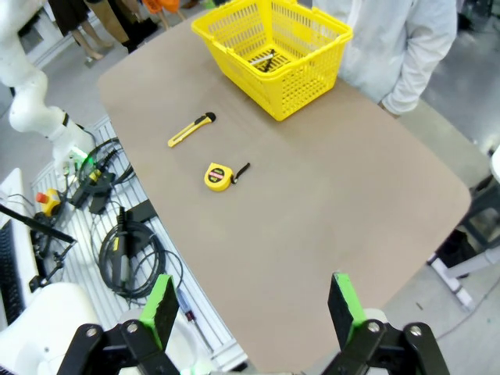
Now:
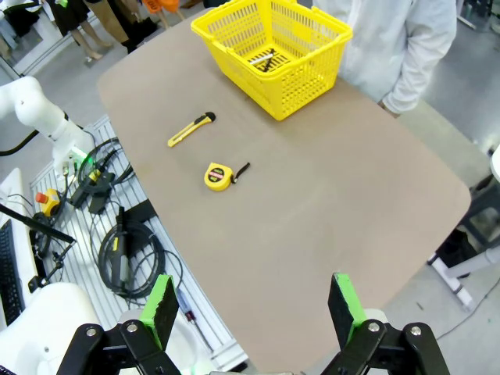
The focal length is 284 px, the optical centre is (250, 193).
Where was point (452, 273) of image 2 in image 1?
[452, 274]
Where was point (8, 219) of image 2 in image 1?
[9, 219]
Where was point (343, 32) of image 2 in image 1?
[343, 32]
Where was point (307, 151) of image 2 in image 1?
[307, 151]
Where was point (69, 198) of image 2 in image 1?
[69, 198]
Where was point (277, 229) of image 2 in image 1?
[277, 229]
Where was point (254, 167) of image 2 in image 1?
[254, 167]
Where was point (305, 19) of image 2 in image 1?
[305, 20]
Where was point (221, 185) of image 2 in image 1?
[221, 185]
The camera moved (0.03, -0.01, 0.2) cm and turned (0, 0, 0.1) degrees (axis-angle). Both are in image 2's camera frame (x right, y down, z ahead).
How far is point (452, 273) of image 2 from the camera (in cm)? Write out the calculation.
In image 1: (452, 274)
Lens distortion: too large to triangulate
Depth ≈ 109.7 cm
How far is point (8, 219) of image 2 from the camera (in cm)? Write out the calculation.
In image 1: (9, 219)
Lens distortion: too large to triangulate
Depth ≈ 85.2 cm
